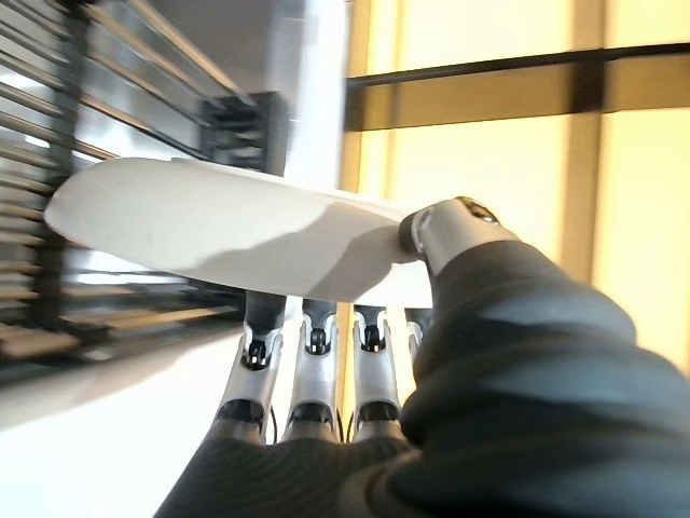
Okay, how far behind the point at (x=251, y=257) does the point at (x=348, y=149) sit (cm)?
About 29.9 cm
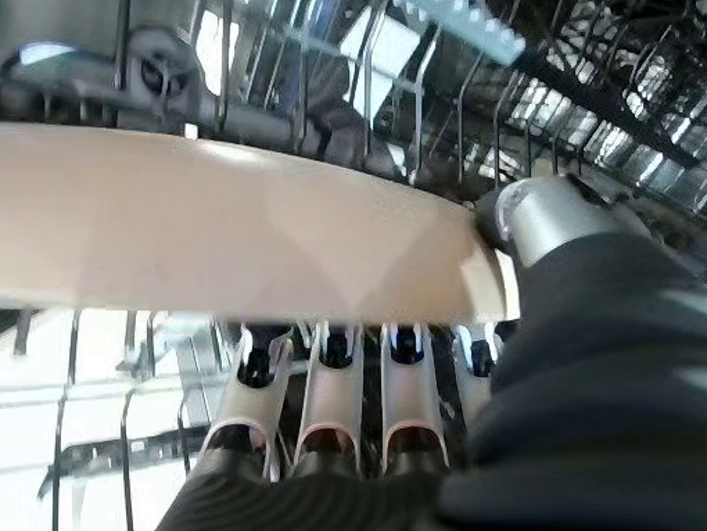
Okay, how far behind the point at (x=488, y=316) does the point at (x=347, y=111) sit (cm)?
About 12.8 cm
